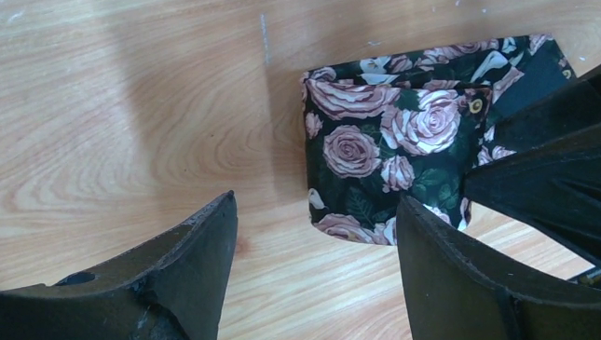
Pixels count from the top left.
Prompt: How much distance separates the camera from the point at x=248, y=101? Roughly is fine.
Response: Around 192 millimeters

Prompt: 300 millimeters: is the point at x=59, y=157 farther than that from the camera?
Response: No

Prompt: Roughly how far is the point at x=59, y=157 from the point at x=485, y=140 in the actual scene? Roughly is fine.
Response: Around 192 millimeters

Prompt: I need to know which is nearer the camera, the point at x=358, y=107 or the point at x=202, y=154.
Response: The point at x=358, y=107

